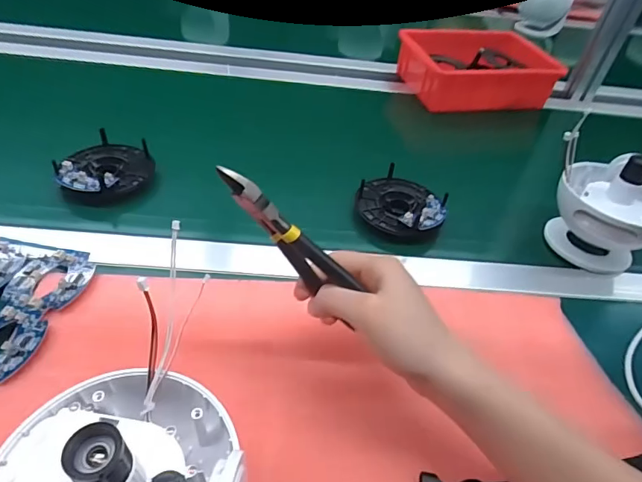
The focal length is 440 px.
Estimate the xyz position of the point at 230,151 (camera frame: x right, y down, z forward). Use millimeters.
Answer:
(-161, -159, 780)

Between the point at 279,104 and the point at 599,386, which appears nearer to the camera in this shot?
the point at 599,386

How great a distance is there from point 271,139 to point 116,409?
1.922ft

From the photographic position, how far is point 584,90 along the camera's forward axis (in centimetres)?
81.5

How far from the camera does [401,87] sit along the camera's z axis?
78.7cm

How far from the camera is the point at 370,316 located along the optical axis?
0.258 metres

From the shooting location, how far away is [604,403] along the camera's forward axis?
35.5 cm

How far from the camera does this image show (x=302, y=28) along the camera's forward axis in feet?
3.796

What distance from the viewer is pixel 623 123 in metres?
1.081

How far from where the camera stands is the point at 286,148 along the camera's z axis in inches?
30.52

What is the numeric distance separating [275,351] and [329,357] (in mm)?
44

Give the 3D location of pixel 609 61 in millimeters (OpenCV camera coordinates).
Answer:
(512, -318, 775)

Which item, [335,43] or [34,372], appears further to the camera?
[335,43]

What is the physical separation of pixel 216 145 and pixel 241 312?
477 mm

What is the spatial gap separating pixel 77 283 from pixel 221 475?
0.250 meters

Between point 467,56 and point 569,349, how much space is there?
0.595 metres

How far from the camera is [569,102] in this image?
837mm

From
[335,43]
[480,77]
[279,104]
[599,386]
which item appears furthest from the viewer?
[335,43]

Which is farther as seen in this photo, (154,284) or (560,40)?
(560,40)

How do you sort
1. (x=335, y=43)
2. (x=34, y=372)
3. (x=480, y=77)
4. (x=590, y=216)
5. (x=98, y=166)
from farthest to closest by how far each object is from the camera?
(x=335, y=43) → (x=480, y=77) → (x=98, y=166) → (x=590, y=216) → (x=34, y=372)

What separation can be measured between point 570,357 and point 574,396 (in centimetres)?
3.6

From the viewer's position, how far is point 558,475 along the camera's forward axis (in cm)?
25.8

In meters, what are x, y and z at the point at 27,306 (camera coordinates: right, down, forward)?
(-0.237, 0.053, 0.353)
